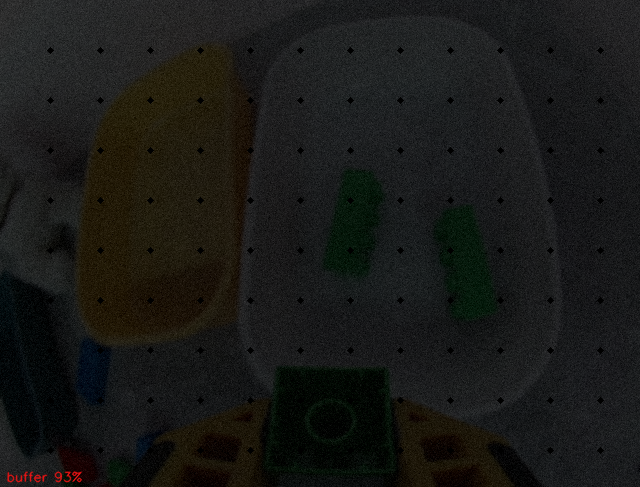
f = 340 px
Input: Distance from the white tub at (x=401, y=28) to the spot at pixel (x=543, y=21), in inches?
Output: 7.9 inches
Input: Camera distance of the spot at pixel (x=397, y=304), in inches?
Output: 8.3 inches
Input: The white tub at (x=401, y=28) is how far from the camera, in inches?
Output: 7.7 inches
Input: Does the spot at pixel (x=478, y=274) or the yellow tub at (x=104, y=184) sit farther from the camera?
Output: The yellow tub at (x=104, y=184)
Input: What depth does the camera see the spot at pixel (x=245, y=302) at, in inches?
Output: 6.6 inches
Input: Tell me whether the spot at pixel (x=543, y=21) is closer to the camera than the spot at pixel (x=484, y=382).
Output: No
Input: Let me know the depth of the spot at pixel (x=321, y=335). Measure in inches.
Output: 8.5 inches
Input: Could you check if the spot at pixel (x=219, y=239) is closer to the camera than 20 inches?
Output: Yes
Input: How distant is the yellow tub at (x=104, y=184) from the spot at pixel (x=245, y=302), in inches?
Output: 8.2 inches
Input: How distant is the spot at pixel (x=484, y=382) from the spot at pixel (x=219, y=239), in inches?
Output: 8.3 inches
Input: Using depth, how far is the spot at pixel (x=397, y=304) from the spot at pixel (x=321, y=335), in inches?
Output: 2.1 inches
